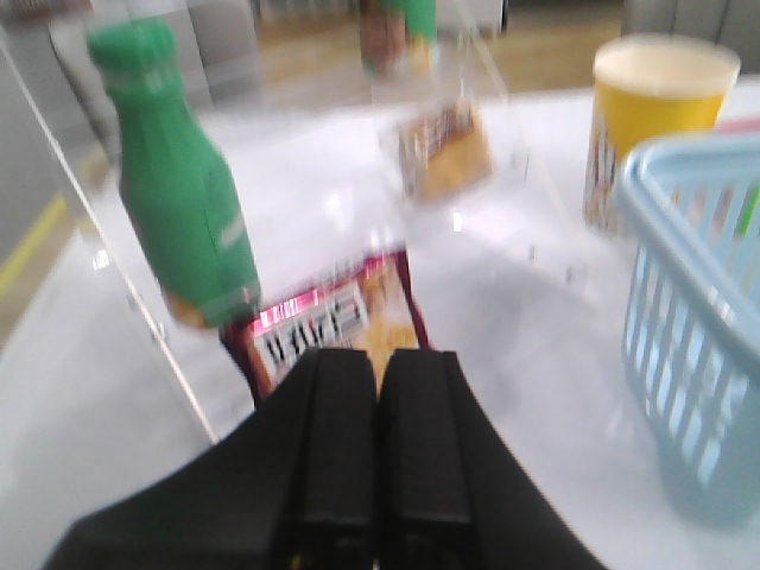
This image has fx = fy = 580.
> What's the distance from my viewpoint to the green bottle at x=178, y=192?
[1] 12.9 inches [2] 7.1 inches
[1] 12.9 inches
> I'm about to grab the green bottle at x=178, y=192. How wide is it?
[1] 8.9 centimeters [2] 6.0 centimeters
[2] 6.0 centimeters
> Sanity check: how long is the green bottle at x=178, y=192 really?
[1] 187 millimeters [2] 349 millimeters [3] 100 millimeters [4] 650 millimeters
[1] 187 millimeters
